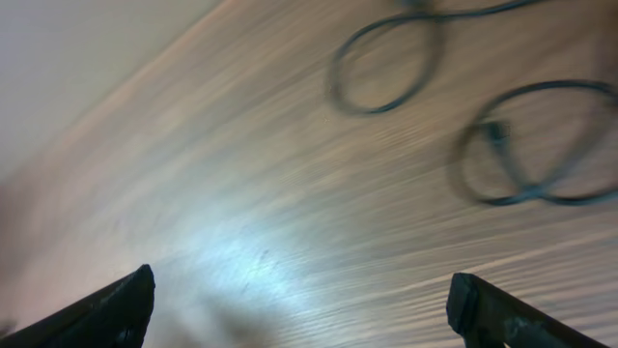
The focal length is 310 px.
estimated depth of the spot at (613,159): 23.9 centimeters
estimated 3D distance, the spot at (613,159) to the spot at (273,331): 34.4 centimeters
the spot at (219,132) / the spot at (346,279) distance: 27.4 centimeters
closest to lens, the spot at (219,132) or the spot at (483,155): the spot at (483,155)
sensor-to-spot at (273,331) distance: 34.2 centimeters
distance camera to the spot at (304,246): 34.9 centimeters
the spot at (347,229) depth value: 32.9 centimeters
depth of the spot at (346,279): 31.7 centimeters
